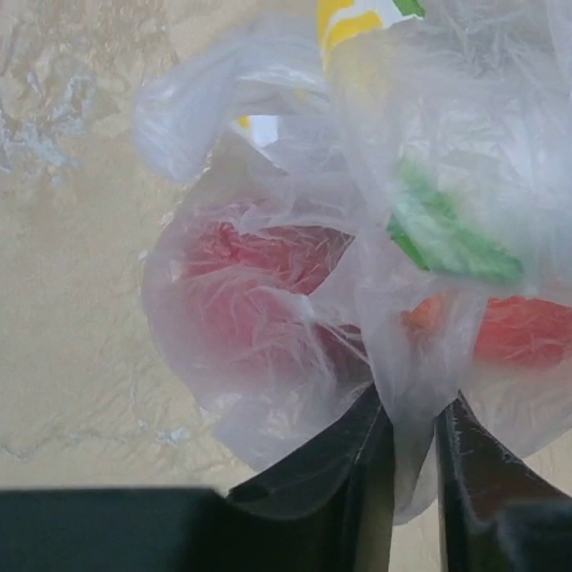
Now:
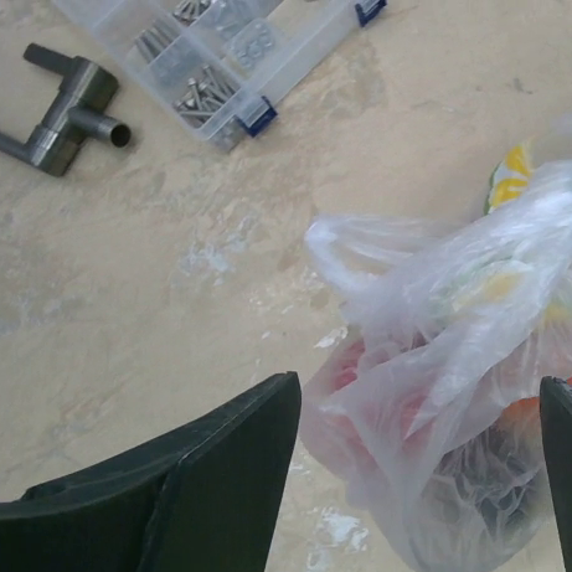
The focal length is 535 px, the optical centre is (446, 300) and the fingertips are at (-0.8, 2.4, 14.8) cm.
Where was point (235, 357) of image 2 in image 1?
[107, 286]
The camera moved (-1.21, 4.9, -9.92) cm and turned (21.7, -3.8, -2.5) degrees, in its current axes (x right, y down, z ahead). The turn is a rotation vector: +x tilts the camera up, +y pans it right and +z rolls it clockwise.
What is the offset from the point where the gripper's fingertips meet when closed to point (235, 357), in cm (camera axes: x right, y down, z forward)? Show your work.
Match in image 1: (107, 286)
Lens distortion: small
With the camera's turn undone = (107, 286) rotated by (-21.7, 3.8, 2.5) degrees = (134, 478)
Parallax in y = 478 - 357 = 121 px
Pixels from centre = 478 - 300 = 178 px
Depth = (focal length * move down - pixels from centre * move ahead) / parallax = (535 * 4.9 - 178 * (-9.92)) / 121 = (2621.5 - (-1765.76)) / 121 = 4387.26 / 121 = 36.3 cm
Right of the camera = (x - centre x) * depth / focal length = (235 - 446) * 36.3 / 535 = -14.3 cm
Down from the camera = (y - centre y) * depth / focal length = (357 - 300) * 36.3 / 535 = 3.9 cm
Offset = (right, down, depth) - fingertips = (-14.3, 3.9, 36.3) - (-0.8, 2.4, 14.8) = (-13.5, 1.5, 21.5) cm
Between the fingers? no
